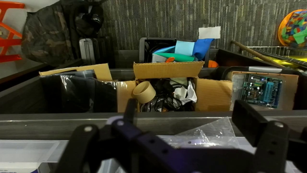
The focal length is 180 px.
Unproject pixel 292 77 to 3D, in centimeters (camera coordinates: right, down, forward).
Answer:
(44.8, -2.8, 56.8)

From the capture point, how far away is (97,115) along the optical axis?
1.135ft

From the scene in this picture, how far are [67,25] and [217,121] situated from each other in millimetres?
909

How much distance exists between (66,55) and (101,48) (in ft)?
0.58

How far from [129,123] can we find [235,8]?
48.27 inches

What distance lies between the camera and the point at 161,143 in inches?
3.48

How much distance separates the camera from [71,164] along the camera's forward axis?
0.08m

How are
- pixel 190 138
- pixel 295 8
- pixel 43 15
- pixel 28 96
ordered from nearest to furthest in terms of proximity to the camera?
pixel 190 138, pixel 28 96, pixel 43 15, pixel 295 8

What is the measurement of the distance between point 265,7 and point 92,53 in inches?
42.37

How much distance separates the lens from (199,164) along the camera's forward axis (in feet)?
0.25

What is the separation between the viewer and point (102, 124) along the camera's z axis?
1.093 ft

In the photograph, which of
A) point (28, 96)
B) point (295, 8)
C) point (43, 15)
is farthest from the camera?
point (295, 8)

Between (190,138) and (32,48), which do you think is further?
(32,48)

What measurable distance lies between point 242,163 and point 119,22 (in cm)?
117.3

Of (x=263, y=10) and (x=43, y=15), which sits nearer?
(x=43, y=15)

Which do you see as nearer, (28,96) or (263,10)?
(28,96)

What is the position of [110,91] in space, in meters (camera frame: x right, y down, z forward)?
(-0.139, 0.015, 0.574)

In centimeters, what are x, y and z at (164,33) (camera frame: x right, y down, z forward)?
(7.3, -34.9, 115.8)

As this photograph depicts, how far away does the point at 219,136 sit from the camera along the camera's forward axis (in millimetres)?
245

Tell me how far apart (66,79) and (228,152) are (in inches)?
22.89

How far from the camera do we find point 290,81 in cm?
57.2

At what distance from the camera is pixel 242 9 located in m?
1.10

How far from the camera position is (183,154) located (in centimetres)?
7.9
